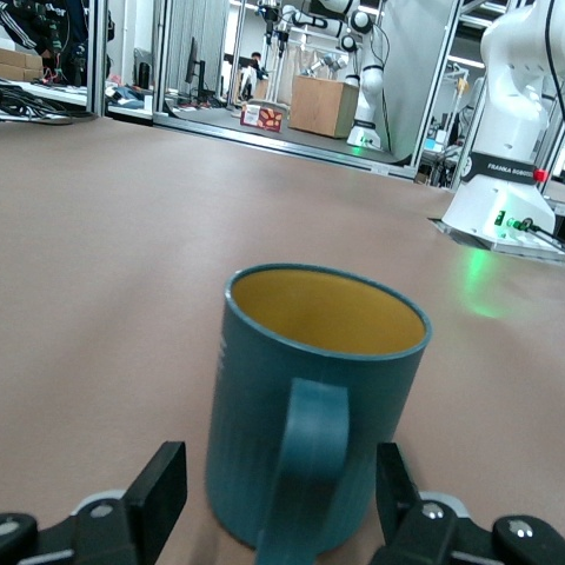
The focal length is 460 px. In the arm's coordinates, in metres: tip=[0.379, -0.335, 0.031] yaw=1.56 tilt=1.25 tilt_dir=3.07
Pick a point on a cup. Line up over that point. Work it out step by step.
Cup: at (247, 400)
Where the gripper would land: (264, 542)
Error right in the image ≈ -0.015 m
Error up in the image ≈ -0.001 m
Image right, in the arm's axes = (cos(yaw), sin(yaw)) = (cos(1.56), sin(1.56)) = (0.011, 1.000)
Image up, in the arm's axes = (-sin(yaw), cos(yaw)) = (-1.000, 0.011)
Move = error right * image right + error up * image up = -0.015 * (0.011, 1.000) + (-0.001) * (-1.000, 0.011) = (0.001, -0.015) m
New position = tip + move = (0.379, -0.335) + (0.001, -0.015) = (0.380, -0.350) m
Length of the move = sqrt(0.001^2 + (-0.015)^2) = 0.015 m
Lined up before the move (within 0.02 m)? 0.015 < 0.02, so yes
